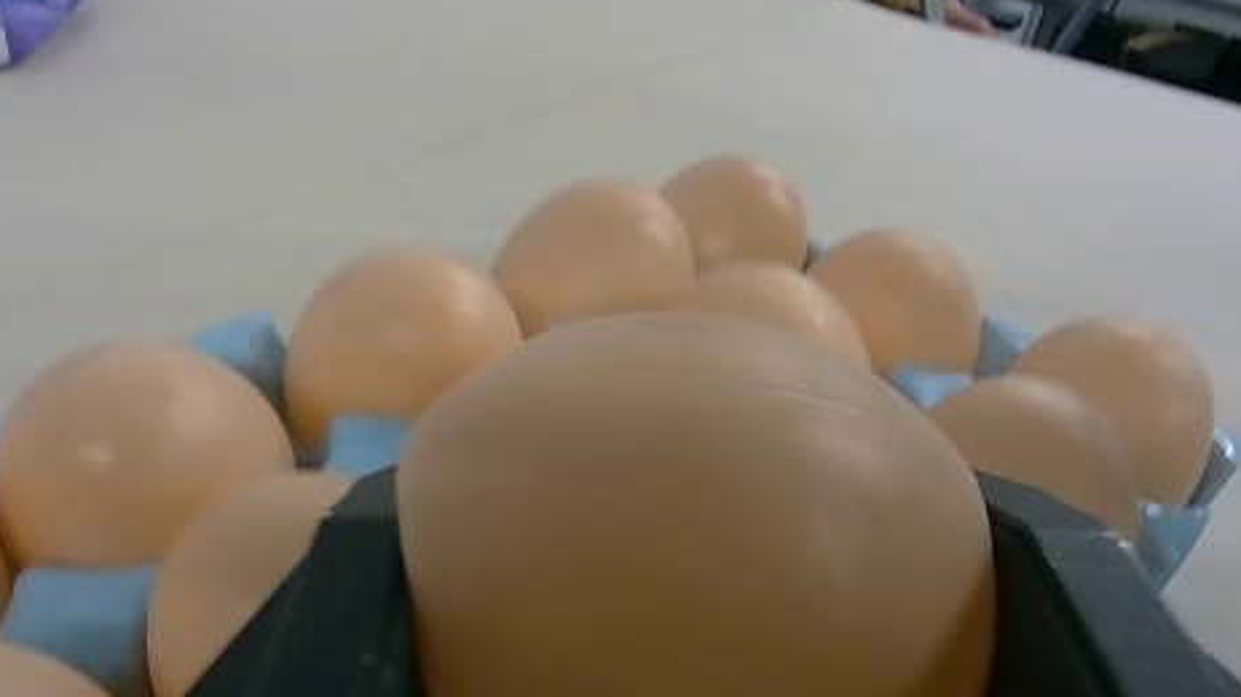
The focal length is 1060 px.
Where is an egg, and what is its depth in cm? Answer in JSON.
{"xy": [700, 566], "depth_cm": 7.1}
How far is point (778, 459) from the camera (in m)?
0.07
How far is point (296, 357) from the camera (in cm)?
18.0
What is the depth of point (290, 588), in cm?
7.2
